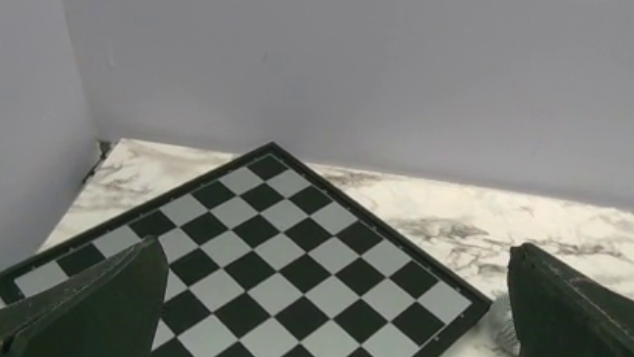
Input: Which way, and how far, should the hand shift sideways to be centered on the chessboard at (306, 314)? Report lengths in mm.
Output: left by 40
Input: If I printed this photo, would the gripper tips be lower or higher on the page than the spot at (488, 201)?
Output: lower
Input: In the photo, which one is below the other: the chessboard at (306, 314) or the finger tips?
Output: the chessboard at (306, 314)
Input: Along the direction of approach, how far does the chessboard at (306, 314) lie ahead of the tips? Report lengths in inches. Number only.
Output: 6.6
